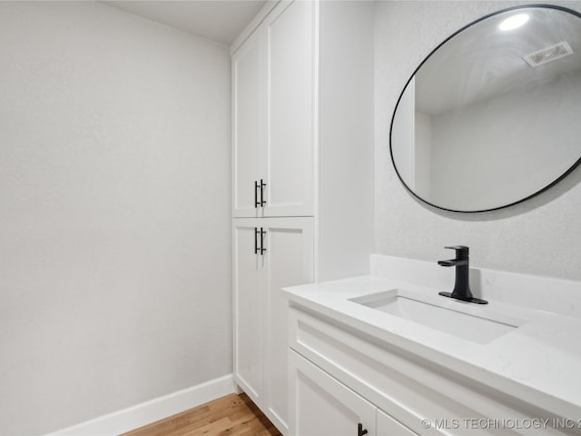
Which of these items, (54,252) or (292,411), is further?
(54,252)

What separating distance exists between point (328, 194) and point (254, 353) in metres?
1.09

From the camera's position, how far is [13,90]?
4.44 feet

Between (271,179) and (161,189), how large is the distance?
2.45ft

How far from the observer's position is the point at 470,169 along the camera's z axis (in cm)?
110

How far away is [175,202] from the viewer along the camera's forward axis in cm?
180

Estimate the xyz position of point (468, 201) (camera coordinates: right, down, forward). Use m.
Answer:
(0.68, -0.06, 1.09)

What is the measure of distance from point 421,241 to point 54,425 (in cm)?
208

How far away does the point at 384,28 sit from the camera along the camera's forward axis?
1413 mm

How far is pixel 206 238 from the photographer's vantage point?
1917 millimetres

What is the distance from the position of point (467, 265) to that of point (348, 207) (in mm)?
532

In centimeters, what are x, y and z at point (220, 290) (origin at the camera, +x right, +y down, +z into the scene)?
(-50, 51, 196)

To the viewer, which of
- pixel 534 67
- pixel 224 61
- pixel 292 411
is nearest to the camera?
pixel 534 67

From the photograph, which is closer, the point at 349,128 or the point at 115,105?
the point at 349,128

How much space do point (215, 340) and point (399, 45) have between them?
204cm

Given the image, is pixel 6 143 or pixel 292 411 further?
pixel 6 143

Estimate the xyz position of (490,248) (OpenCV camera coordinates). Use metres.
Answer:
(0.72, 0.11, 1.04)

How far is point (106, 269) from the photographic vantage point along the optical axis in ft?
5.20

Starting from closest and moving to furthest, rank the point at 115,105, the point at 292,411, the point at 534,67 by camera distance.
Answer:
the point at 534,67
the point at 292,411
the point at 115,105

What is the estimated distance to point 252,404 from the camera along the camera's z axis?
6.02 feet

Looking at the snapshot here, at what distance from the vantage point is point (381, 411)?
768mm

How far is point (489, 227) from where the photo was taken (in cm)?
104

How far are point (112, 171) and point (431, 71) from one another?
172 cm
